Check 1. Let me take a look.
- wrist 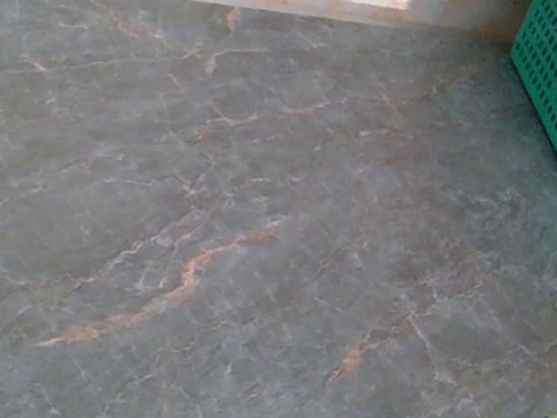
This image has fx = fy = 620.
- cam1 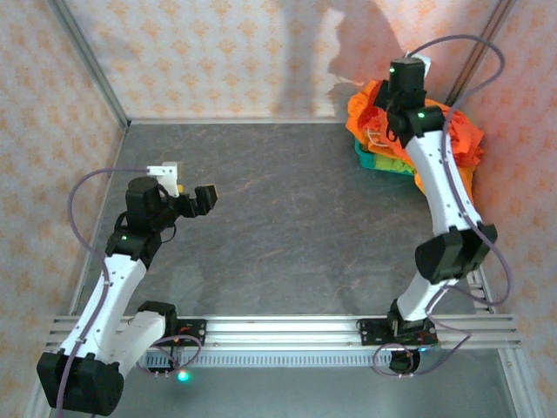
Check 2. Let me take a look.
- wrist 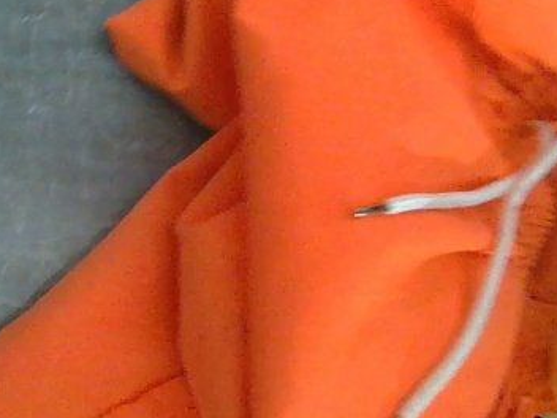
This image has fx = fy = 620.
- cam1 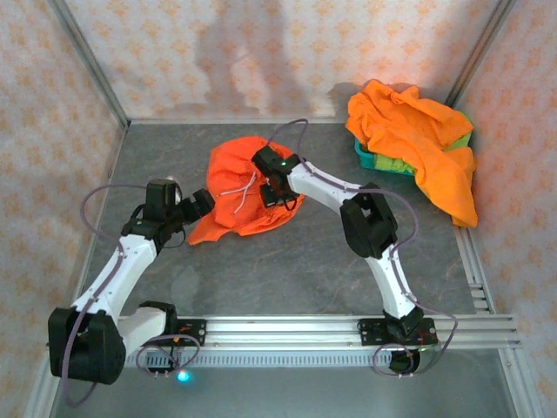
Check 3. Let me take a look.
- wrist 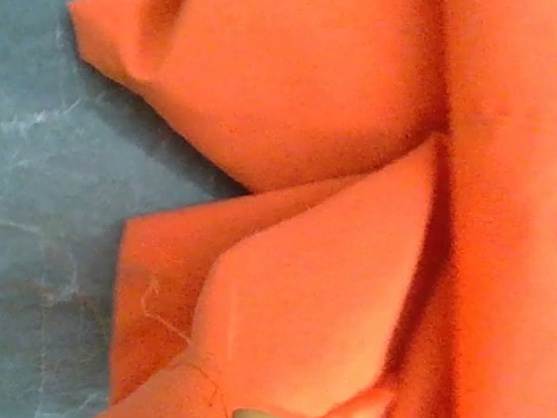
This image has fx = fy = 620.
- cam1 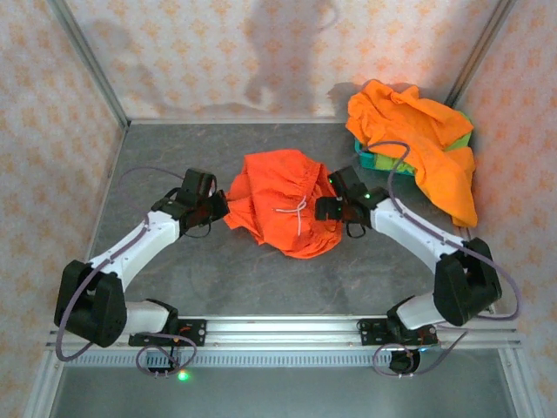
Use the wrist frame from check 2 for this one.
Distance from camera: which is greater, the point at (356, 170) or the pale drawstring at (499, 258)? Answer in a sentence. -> The pale drawstring at (499, 258) is further.
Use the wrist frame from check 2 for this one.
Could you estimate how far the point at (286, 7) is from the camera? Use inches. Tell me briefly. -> 7.5 inches or so.
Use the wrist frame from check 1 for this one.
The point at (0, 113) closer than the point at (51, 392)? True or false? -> False
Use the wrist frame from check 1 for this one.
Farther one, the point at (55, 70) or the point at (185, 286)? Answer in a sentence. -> That's the point at (55, 70).
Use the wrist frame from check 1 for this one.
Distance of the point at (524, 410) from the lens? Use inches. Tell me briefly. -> Around 16.6 inches.
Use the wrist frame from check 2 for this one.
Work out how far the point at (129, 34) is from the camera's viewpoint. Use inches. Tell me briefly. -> Roughly 8.4 inches.
